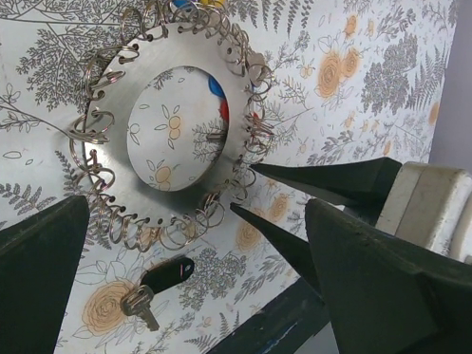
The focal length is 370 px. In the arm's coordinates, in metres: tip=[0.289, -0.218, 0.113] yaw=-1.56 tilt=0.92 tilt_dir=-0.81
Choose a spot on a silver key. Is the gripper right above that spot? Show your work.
Silver key: pixel (137, 301)
Spot straight below the gripper: (85, 156)
Error right in the picture: about 0.030 m
Error up in the picture: about -0.116 m
Picture right, in the arm's axes = (cos(yaw), sin(yaw)) = (cos(-1.56), sin(-1.56)) = (0.011, -1.000)
Picture up, in the arm's axes = (-sin(yaw), cos(yaw)) = (1.000, 0.011)
Move = error right * picture right + error up * picture up = 0.030 * (0.011, -1.000) + (-0.116) * (1.000, 0.011) = (-0.116, -0.031) m
New position = tip + move = (0.289, -0.218) + (-0.116, -0.031) = (0.173, -0.249) m
Length of the move = sqrt((-0.116)^2 + (-0.031)^2) = 0.120 m
Lined up (within 0.02 m)? 0.120 >= 0.02, so no
